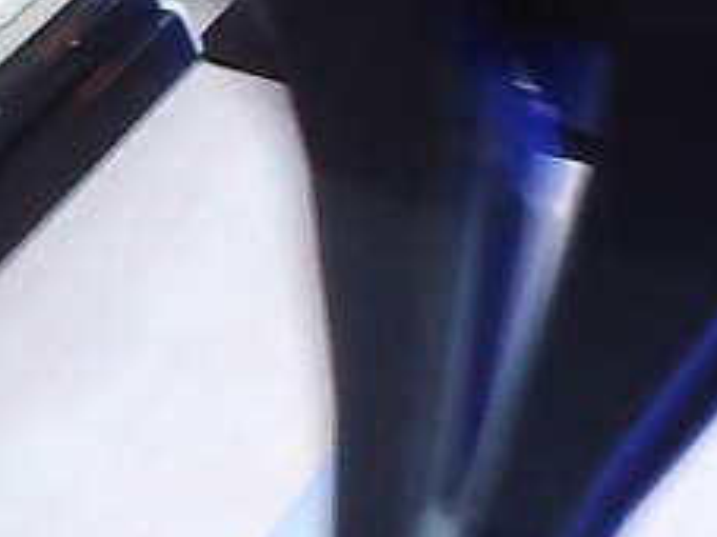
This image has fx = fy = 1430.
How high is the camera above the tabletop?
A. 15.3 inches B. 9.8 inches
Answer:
A
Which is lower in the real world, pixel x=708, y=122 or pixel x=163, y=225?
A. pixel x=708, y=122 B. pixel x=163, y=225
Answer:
B
